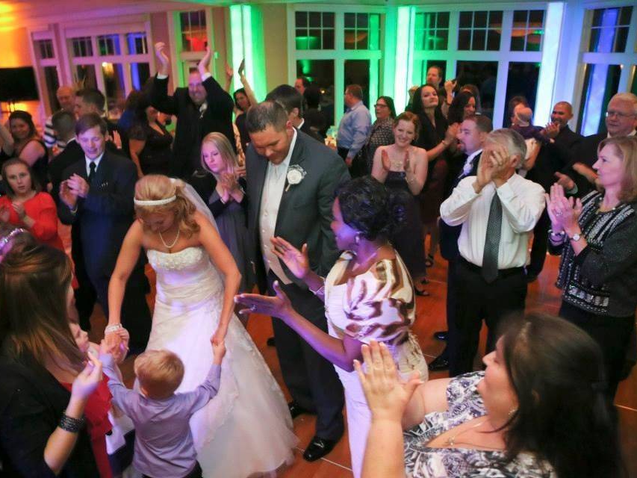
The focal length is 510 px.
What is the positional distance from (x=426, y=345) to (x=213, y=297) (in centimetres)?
178

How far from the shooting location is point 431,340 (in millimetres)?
3826

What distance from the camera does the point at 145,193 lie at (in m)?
2.40

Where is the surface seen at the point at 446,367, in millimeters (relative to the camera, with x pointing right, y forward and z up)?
(867, 3439, -864)

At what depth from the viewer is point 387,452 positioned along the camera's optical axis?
118 centimetres

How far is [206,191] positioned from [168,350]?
1.25 metres

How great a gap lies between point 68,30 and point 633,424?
13.0 metres

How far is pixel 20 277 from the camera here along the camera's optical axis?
144cm

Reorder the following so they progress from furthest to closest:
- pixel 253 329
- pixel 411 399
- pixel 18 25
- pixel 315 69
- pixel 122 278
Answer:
pixel 18 25
pixel 315 69
pixel 253 329
pixel 122 278
pixel 411 399

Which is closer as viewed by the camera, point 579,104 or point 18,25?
point 579,104

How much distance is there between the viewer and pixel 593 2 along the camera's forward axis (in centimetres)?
743

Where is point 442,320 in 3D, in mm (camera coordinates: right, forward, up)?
(998, 4104, -658)

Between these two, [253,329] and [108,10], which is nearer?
[253,329]

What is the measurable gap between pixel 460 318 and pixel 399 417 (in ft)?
6.09

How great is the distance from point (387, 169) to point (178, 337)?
212 cm

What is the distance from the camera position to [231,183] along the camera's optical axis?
3042mm

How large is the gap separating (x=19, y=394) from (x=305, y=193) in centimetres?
156

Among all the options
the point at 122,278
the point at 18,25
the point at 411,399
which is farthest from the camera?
the point at 18,25

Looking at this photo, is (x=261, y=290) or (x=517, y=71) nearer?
(x=261, y=290)

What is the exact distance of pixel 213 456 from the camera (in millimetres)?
2446

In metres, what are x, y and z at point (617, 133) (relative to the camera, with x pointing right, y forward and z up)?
(2.08, 3.55, 0.74)

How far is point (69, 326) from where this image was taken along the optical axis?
155 cm

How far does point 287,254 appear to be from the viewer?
2144mm
